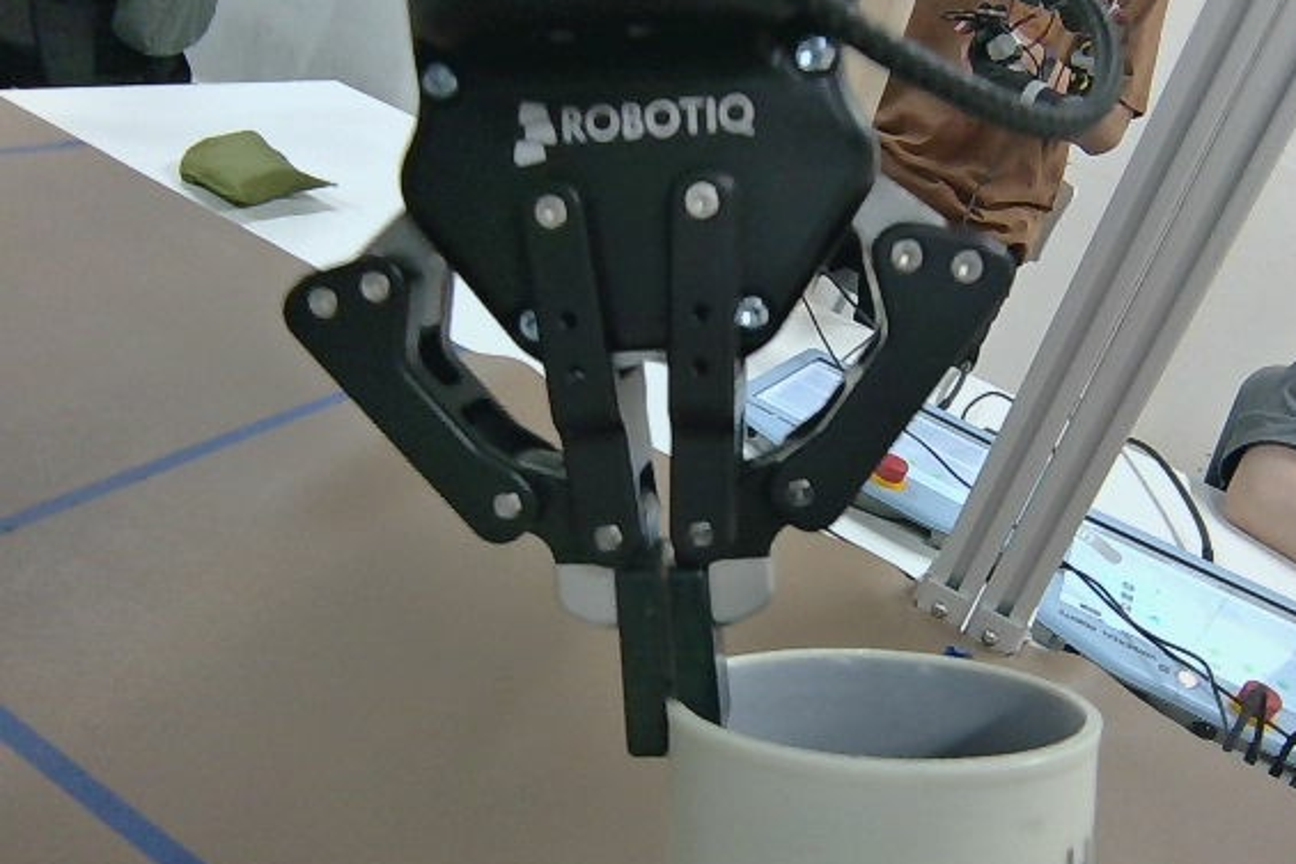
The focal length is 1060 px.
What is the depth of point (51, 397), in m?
0.58
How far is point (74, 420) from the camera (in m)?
0.57
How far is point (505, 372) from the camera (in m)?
0.74
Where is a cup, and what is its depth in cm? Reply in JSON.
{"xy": [884, 803], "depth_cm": 16.5}
